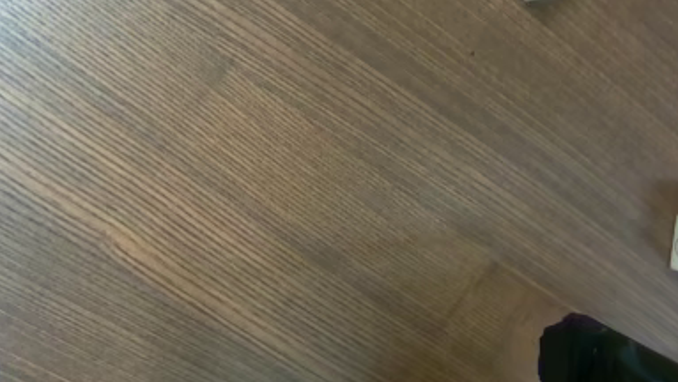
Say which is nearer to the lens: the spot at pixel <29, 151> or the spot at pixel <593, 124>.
spot at pixel <29, 151>
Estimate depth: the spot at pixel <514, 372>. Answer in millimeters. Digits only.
319
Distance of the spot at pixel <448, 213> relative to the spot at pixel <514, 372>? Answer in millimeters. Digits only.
95
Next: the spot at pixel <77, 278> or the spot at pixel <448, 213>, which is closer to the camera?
spot at pixel <77, 278>
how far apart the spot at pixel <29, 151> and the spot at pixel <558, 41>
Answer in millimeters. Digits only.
255
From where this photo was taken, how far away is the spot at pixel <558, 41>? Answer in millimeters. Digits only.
295
